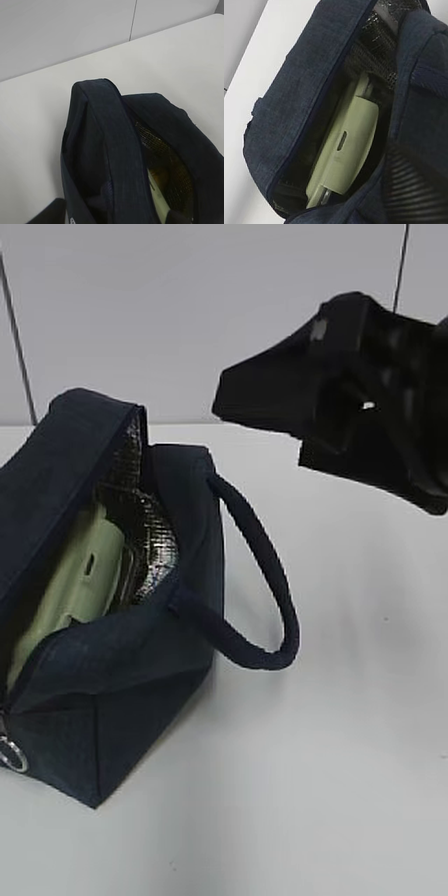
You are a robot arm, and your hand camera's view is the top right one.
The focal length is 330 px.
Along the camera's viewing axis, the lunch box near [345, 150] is 298 mm out.
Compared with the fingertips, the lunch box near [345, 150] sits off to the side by 44 mm right.
